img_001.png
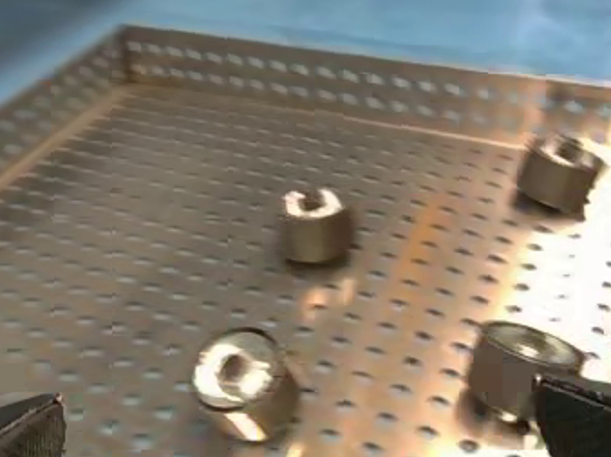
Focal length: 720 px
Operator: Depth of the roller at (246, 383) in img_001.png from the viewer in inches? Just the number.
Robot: 10.0
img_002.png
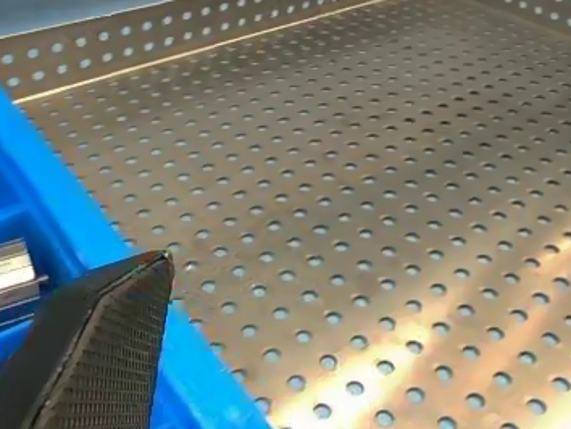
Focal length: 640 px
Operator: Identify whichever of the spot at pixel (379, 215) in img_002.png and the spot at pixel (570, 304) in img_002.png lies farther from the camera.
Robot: spot at pixel (379, 215) in img_002.png
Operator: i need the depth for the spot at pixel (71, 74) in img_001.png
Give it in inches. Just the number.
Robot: 17.7
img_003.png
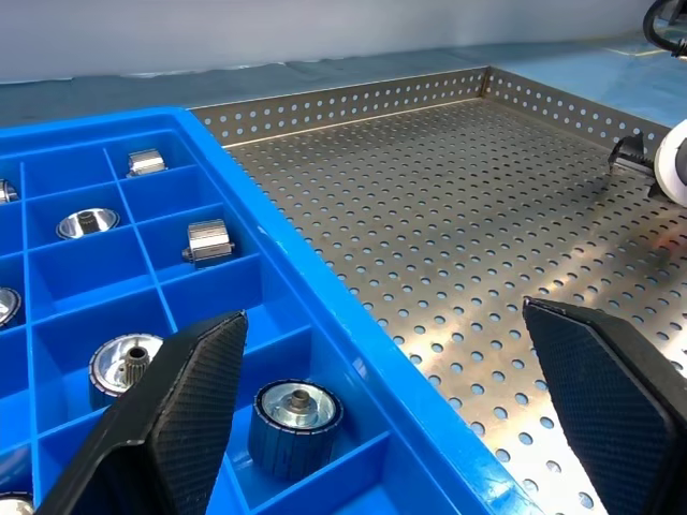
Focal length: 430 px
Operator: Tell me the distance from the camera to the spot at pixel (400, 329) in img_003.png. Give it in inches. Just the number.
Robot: 10.1
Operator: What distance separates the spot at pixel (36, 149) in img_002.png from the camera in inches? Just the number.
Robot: 9.3
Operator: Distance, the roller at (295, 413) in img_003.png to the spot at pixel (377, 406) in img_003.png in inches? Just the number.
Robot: 1.3
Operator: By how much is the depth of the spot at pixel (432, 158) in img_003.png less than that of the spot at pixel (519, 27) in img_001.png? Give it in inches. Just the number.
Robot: 4.2
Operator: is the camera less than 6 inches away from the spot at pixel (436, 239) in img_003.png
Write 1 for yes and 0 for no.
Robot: 0
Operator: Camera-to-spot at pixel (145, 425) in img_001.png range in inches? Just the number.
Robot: 10.2
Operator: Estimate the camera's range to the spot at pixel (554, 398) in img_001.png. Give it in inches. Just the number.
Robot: 4.0
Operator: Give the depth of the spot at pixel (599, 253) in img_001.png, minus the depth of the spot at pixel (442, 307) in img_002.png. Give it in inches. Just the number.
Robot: 2.5
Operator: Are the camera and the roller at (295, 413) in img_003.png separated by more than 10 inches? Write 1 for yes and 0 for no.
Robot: 0
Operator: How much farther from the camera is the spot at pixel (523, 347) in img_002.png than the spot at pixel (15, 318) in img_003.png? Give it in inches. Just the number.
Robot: 2.7
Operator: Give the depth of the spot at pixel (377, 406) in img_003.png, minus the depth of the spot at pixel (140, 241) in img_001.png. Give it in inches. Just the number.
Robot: -7.9
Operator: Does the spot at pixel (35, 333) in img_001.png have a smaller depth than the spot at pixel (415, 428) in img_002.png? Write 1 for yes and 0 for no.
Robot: 0
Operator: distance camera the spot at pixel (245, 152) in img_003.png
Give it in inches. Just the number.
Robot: 17.0
